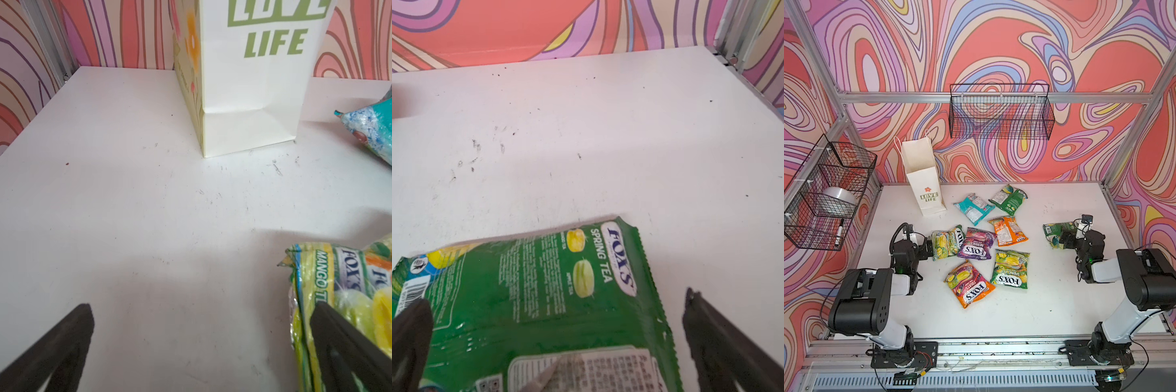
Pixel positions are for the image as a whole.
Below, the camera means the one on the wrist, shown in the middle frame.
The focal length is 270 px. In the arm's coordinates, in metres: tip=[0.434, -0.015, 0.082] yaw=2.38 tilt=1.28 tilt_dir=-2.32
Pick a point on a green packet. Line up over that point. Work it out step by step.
Green packet: pixel (517, 285)
Where the gripper would land: (559, 344)
Offset right in the picture ≈ -0.023 m
Offset up in the picture ≈ 0.027 m
Picture right, in the arm's axes = (cos(yaw), sin(yaw)) = (cos(2.38), sin(2.38)) = (-0.724, 0.690)
Picture up, in the arm's axes = (-sin(yaw), cos(yaw)) = (-0.690, -0.724)
Move = offset right × picture right + offset up × picture up = -0.023 × (-0.724, 0.690) + 0.027 × (-0.690, -0.724) = (-0.002, -0.035) m
Goal = tip + move = (0.434, -0.015) + (-0.002, -0.035) = (0.432, -0.050) m
Distance to move = √((-0.002)² + (-0.035)²) = 0.035 m
Lined up to begin with (within 0.02 m)? 0.035 ≥ 0.02, so no
